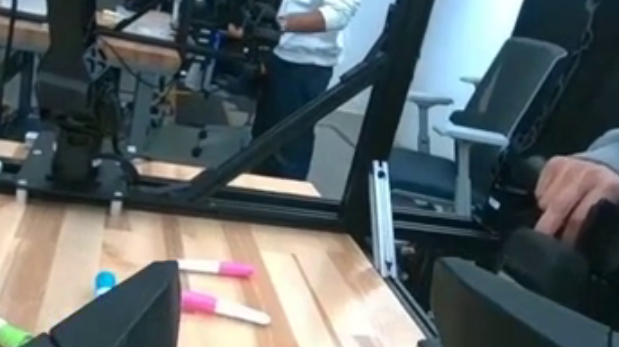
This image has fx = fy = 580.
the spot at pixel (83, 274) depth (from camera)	20.9 in
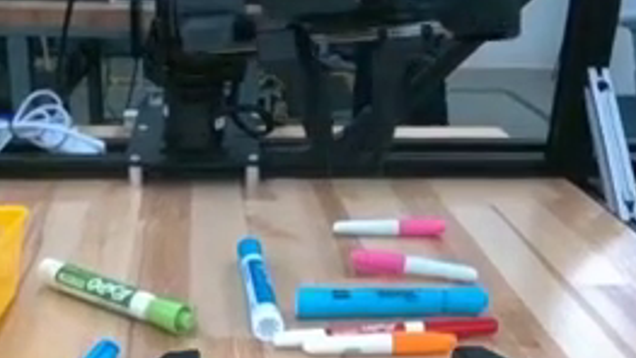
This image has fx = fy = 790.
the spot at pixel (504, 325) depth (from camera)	19.4 in
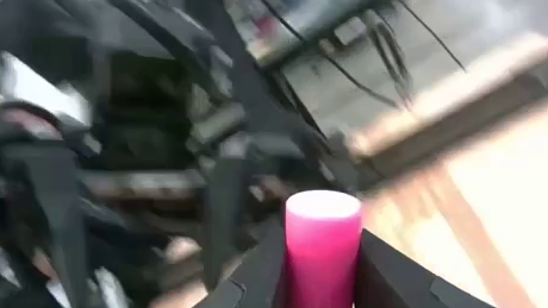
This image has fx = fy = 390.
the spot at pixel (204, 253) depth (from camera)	7.3 in
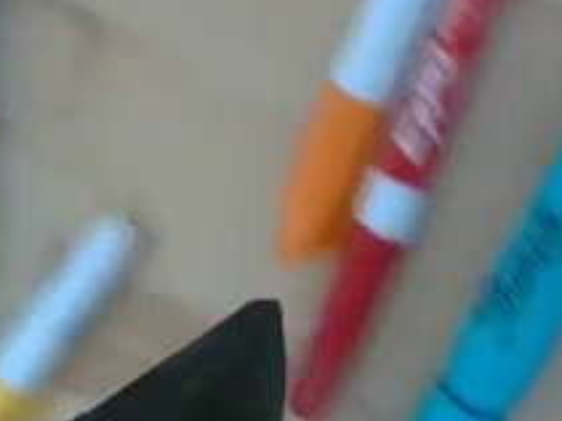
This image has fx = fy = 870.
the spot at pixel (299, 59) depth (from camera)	6.7 in
